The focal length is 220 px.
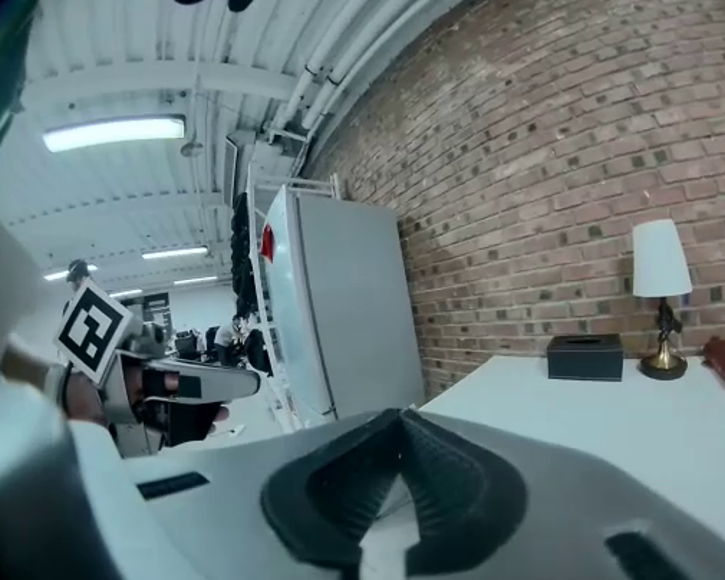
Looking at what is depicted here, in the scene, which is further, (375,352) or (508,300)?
(375,352)

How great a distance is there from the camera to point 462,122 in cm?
72.2

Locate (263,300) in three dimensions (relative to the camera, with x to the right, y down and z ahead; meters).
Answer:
(-0.538, 0.054, 1.154)

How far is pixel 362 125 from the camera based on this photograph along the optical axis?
1.301 metres

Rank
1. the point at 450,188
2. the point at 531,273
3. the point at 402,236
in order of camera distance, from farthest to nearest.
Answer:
the point at 402,236
the point at 450,188
the point at 531,273

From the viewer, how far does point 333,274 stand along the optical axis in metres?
0.822

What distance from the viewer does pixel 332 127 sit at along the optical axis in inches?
64.64

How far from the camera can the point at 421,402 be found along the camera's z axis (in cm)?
97.1

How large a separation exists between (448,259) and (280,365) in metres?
1.056

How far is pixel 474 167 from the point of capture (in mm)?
720

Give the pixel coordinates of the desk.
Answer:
[655,437]

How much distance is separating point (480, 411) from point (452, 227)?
0.713 meters

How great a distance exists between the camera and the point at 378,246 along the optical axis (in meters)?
0.959

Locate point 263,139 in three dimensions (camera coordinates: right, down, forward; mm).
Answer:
(-918, -1330, 1709)

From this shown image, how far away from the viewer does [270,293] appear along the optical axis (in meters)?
1.120

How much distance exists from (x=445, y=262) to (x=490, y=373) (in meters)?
0.505

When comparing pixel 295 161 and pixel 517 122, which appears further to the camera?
pixel 295 161

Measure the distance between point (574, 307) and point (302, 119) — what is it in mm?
2091
